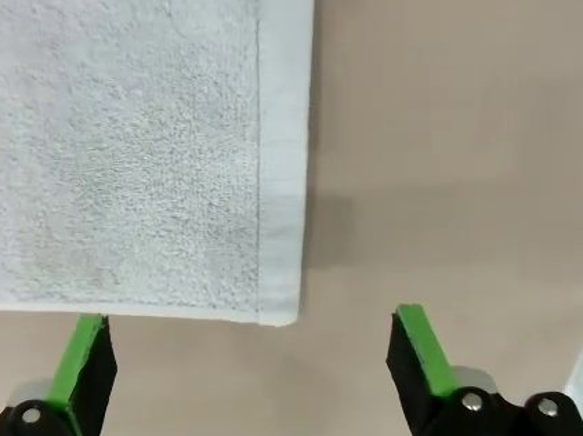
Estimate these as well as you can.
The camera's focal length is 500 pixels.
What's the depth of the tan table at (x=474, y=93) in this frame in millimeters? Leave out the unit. 165
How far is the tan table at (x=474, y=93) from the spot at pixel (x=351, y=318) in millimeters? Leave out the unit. 101
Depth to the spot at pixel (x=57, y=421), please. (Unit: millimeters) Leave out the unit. 90
